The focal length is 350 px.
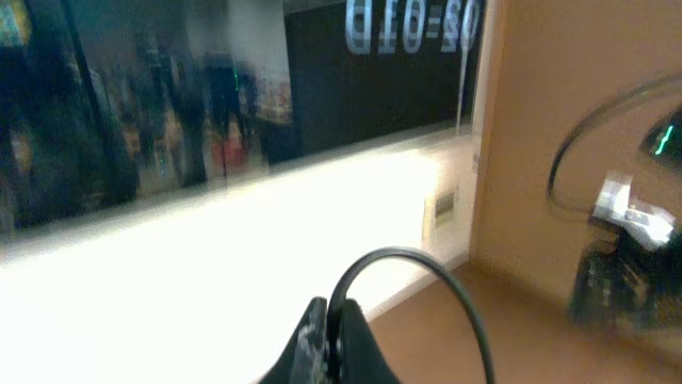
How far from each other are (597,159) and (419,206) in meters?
0.393

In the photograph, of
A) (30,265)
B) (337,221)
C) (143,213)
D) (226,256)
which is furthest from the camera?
(337,221)

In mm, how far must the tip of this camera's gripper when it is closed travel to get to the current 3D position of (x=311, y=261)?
600

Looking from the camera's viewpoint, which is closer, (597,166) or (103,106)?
(103,106)

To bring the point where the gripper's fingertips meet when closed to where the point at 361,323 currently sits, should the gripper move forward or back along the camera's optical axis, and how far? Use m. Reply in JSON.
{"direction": "back", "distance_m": 0.019}

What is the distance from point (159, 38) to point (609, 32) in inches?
31.52

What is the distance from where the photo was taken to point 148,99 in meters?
0.472

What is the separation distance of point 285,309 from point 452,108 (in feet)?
2.108

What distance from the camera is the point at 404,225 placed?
2.747 feet

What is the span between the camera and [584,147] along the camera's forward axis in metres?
0.754

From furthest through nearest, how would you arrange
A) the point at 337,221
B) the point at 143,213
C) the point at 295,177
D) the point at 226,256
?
1. the point at 337,221
2. the point at 295,177
3. the point at 226,256
4. the point at 143,213

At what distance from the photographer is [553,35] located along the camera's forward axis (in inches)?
29.23

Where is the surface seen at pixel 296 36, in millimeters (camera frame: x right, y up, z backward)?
(-75, 259, -574)

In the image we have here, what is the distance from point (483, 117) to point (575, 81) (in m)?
0.230

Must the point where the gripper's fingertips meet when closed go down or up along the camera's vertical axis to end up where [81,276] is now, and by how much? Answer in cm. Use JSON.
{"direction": "down", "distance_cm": 7.4}

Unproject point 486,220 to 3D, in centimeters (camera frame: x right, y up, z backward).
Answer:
(42.1, -8.0, -100.6)

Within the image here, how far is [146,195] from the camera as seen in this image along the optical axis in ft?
1.662

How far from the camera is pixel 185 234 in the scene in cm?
50.8

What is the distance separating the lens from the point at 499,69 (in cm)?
85.4

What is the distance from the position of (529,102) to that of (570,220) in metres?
0.297

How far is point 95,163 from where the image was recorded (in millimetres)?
456

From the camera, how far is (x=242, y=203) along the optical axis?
21.95 inches

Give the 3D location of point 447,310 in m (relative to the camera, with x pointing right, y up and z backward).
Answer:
(0.261, -0.294, -0.858)

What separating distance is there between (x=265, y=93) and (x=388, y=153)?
312 millimetres

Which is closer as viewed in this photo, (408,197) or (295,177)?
(295,177)

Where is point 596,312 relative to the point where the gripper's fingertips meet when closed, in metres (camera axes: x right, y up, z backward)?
(0.245, -0.081, -0.234)

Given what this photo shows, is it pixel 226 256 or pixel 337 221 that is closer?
pixel 226 256
